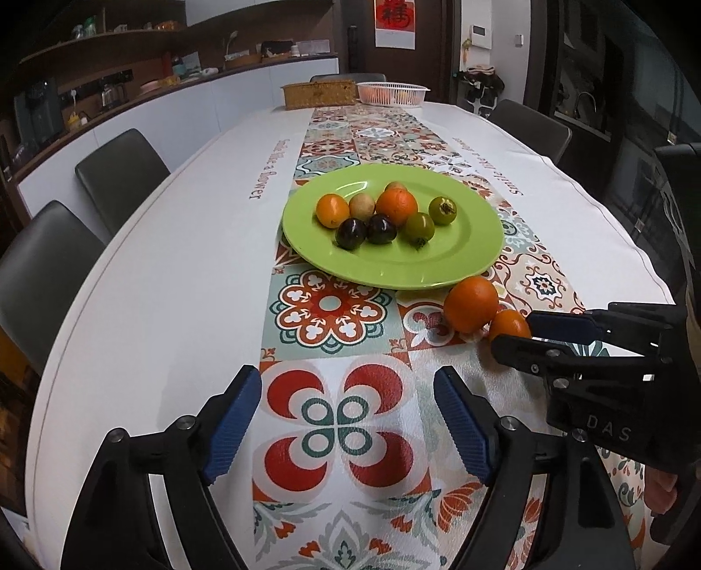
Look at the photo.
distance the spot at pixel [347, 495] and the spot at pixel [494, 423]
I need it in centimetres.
9.1 centimetres
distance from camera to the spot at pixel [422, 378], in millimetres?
Its depth is about 159 millimetres.
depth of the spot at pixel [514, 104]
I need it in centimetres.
It's roughly 56.9 centimetres from the lens.
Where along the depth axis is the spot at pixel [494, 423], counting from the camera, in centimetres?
Close to 7.2 centimetres.
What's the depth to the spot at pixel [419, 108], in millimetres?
That's 740 millimetres.
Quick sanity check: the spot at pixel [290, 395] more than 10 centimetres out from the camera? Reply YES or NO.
YES.
